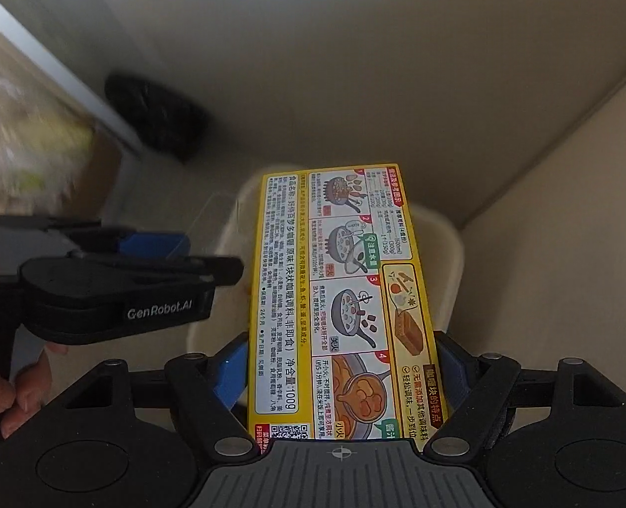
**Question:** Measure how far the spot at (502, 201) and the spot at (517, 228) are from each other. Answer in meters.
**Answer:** ~0.102 m.

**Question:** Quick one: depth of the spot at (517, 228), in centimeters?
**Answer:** ~38.9 cm.

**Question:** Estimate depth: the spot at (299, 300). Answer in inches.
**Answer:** ~5.2 in.

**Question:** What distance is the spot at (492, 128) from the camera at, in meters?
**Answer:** ~0.375 m.

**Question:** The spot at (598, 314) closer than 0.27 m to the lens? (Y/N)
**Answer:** Y.

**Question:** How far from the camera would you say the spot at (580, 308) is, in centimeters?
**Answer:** ~21.4 cm.

